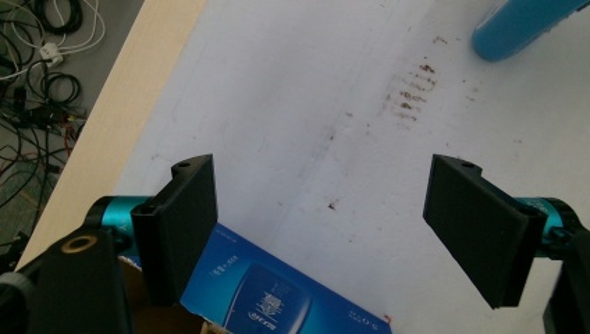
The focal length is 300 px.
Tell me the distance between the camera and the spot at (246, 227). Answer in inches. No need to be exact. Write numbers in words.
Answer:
fourteen inches
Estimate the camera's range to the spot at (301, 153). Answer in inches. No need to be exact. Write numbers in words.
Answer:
thirteen inches
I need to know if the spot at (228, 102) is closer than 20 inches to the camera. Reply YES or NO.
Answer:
YES
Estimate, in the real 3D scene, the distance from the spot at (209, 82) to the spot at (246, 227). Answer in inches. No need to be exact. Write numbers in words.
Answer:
seven inches
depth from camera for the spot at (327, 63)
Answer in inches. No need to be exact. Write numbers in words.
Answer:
thirteen inches
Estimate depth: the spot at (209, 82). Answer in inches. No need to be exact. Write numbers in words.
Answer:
fourteen inches
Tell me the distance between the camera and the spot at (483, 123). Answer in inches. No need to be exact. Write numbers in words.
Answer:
twelve inches
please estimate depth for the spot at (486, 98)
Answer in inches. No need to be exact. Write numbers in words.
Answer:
twelve inches
